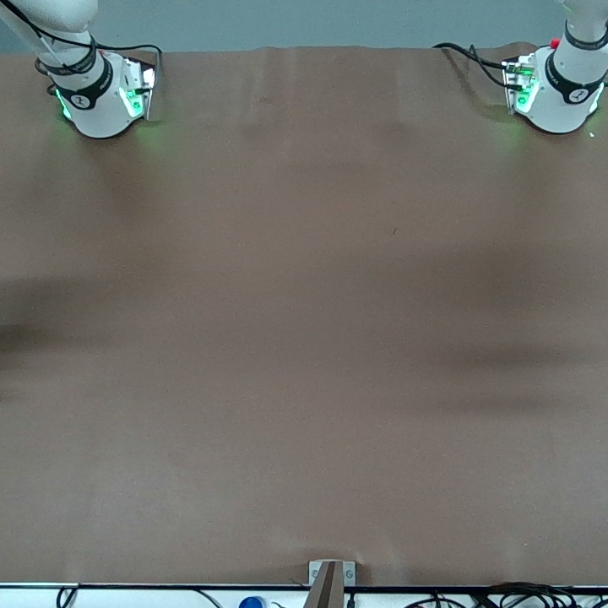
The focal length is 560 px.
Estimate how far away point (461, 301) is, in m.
1.137
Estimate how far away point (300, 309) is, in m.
1.139
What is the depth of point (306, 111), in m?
1.299
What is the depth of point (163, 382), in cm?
109.6
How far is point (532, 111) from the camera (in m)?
1.264
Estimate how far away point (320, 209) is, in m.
1.221
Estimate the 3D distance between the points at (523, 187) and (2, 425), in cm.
117.4
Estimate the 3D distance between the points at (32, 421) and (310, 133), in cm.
83.9
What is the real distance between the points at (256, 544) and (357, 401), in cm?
31.2
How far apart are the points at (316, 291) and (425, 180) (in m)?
0.361
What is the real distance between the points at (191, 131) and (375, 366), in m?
0.700
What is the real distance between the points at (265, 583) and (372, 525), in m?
0.210
